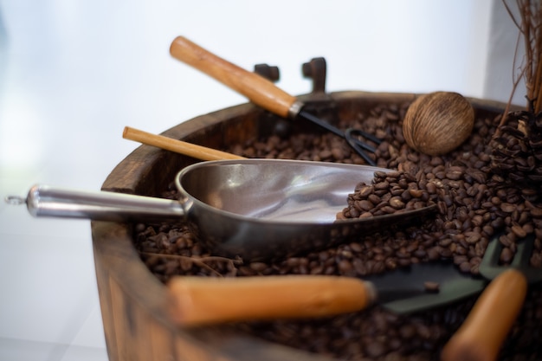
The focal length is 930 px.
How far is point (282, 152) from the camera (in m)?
0.670
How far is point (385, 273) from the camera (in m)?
0.517
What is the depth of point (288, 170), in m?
0.596
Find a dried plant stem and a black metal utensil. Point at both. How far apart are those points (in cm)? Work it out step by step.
Dried plant stem: pixel (197, 260), depth ≈ 51.7 cm
Black metal utensil: pixel (261, 92), depth ≈ 67.2 cm
Offset in the image plane ≈ 11.3 cm
Depth offset = 67.2 − 51.7 = 15.5 cm
Distance = √(offset in the image plane² + depth offset²) = √(11.3² + 15.5²) = 19.2 cm
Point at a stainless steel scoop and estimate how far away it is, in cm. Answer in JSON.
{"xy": [238, 204], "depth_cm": 58.5}
